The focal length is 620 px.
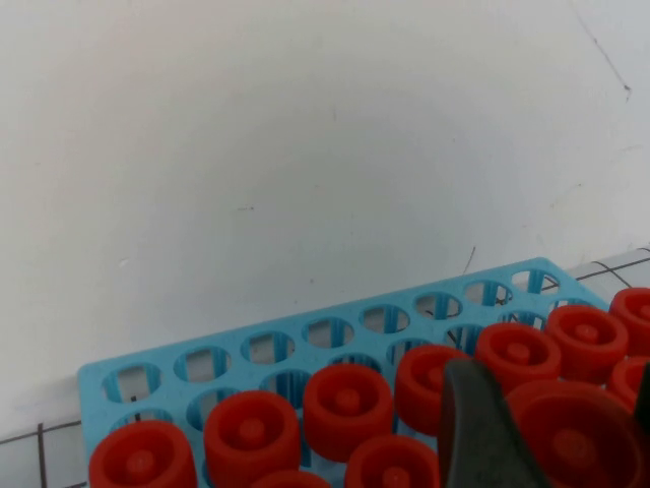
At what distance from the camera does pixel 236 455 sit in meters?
0.184

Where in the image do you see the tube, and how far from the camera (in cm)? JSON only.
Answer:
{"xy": [574, 442], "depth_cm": 12.6}

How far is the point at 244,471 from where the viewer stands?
7.18 inches

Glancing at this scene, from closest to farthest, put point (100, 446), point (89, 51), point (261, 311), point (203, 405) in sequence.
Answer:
point (100, 446)
point (89, 51)
point (203, 405)
point (261, 311)

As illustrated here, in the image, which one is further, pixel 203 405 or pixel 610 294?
pixel 610 294

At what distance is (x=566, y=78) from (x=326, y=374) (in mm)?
263

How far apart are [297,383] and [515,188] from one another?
205 millimetres

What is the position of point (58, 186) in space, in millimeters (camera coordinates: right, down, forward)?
(-122, -29, 281)

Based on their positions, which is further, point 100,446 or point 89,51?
point 89,51

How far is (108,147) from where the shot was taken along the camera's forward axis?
0.282 m

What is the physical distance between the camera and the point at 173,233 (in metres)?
0.316

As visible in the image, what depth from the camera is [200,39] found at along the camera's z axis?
0.908ft

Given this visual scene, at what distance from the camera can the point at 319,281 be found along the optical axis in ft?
1.224

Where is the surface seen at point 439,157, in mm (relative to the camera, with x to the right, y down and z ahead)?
(66, -55, 366)

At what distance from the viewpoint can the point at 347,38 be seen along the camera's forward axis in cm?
30.5

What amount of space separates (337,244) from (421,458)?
0.198 m

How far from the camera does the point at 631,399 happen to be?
0.203m

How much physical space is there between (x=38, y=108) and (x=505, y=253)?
0.306 metres
